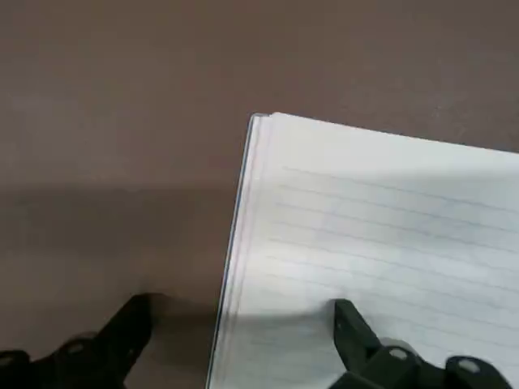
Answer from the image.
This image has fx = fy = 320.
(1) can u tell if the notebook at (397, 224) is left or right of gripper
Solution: Right
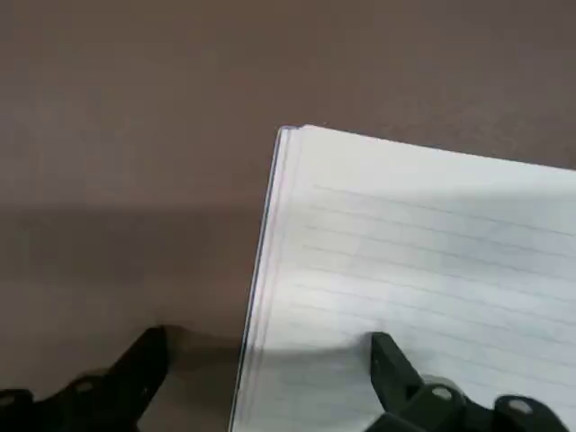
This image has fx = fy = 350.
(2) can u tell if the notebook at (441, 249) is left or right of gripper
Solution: Right
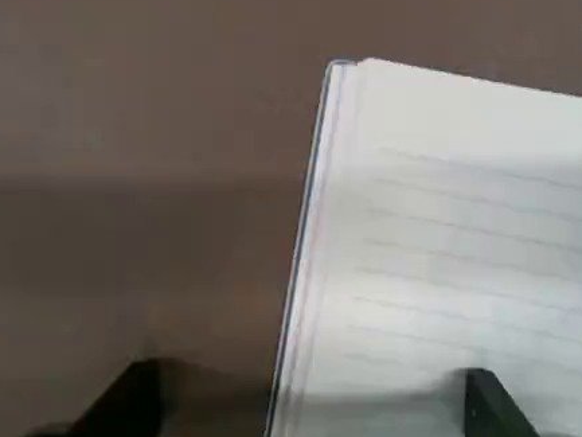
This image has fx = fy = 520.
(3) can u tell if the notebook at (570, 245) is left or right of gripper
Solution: Right
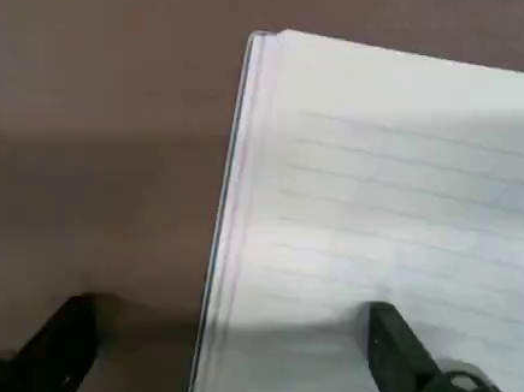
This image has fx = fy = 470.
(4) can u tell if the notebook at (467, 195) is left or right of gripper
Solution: Right
